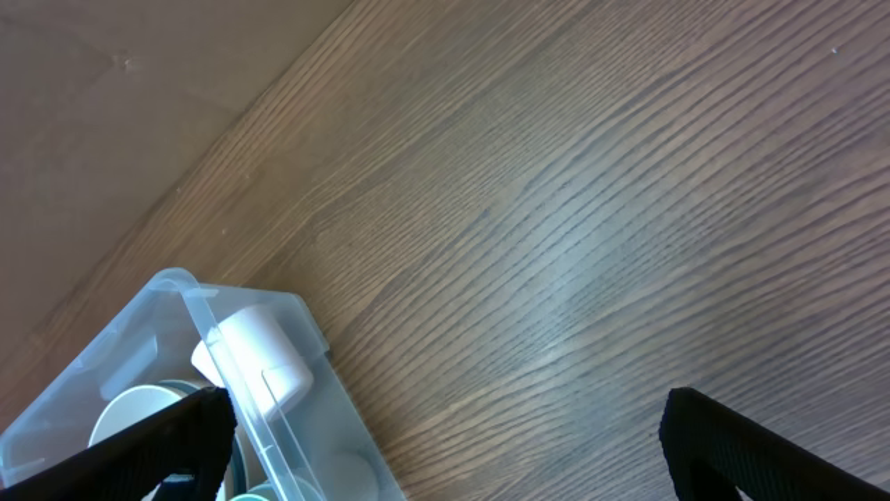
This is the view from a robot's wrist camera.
Is the gripper going to be short of the container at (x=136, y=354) even after moving 0.5 meters in the direction it points?
Options: Yes | No
No
Should the TCP slide left or right to align with the container?
Options: left | right
left
